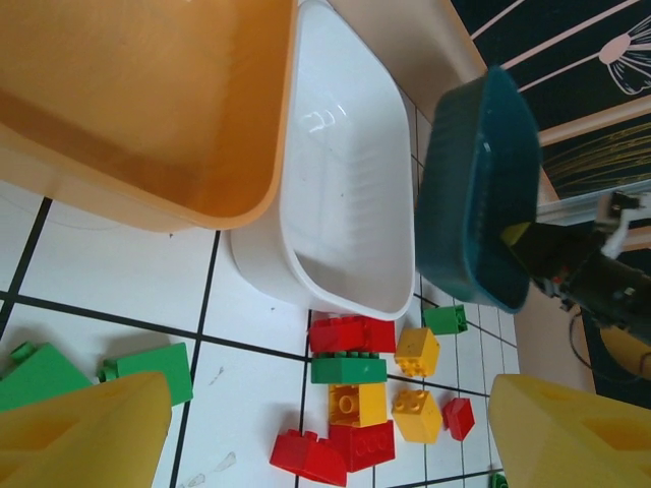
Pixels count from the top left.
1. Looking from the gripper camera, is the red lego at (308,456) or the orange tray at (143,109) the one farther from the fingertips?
The orange tray
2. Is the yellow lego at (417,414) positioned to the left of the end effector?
No
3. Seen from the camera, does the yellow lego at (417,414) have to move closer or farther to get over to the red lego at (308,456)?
Closer
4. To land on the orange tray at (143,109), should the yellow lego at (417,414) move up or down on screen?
Up
